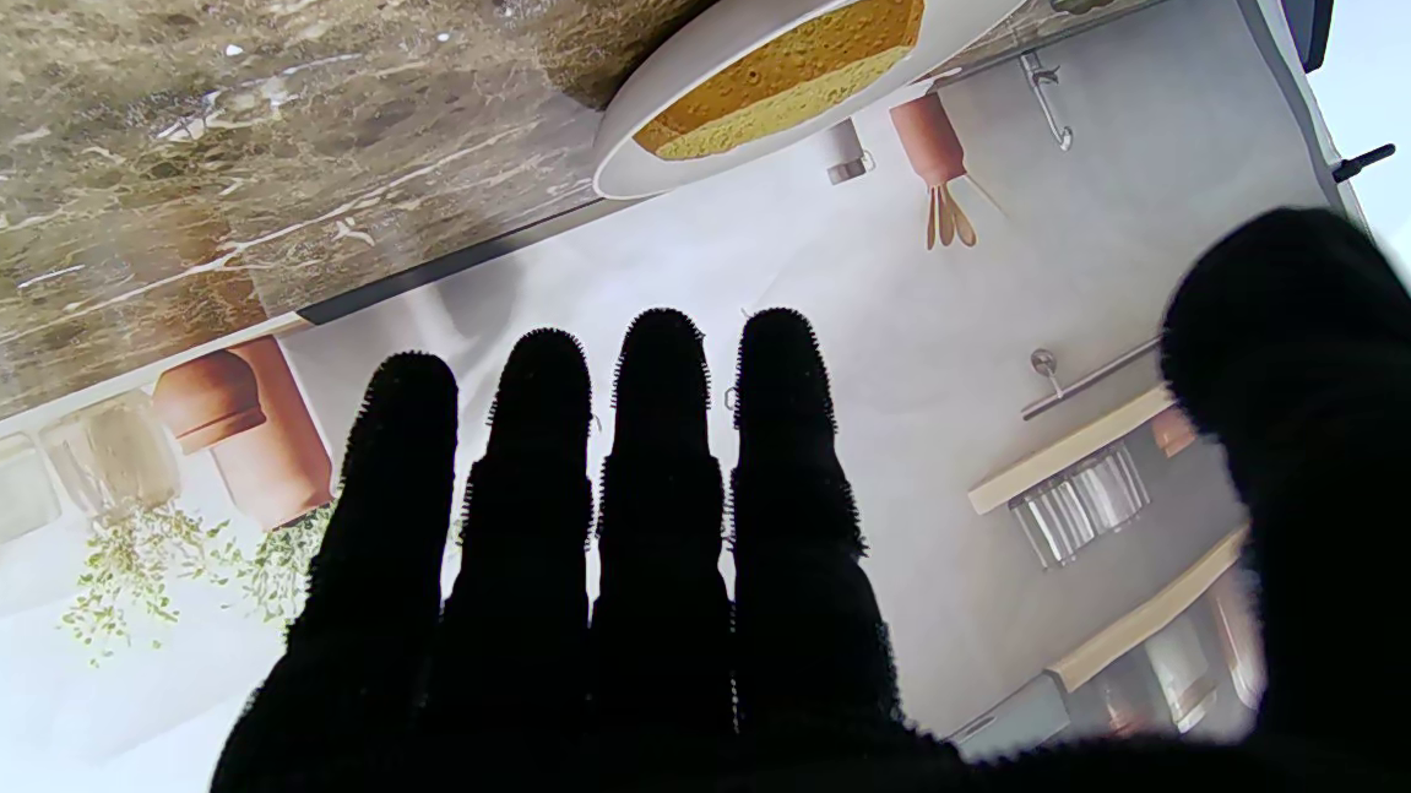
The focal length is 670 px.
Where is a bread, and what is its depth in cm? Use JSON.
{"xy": [821, 61], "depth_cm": 34.6}
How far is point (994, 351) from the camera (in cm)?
76.1
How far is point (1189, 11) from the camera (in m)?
0.867
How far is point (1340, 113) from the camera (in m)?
1.461
